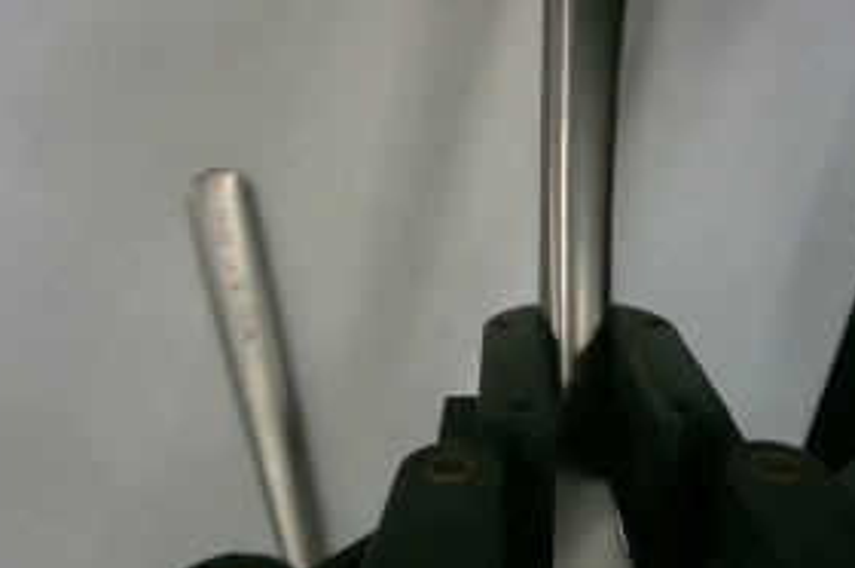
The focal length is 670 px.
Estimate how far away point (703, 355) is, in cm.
15.4
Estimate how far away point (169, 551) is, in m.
0.140
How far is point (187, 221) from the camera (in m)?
0.143
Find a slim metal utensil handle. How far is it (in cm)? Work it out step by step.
Location: (224, 218)
Endpoints: (233, 374), (281, 364)
Size in the image = √((281 − 233)² + (374 − 364)²) = 49 px
Actual size ≈ 1.0 cm
Distance from the camera = focal length × actual size ÷ size in the image = 670 × 1.0 ÷ 49 = 13.7 cm
